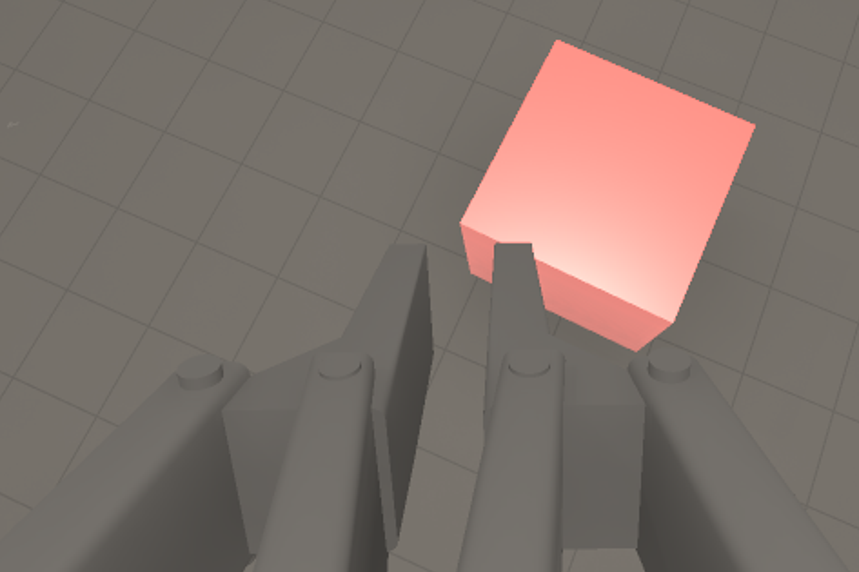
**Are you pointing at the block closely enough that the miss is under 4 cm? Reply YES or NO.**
YES

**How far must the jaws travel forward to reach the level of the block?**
5.0 cm more.

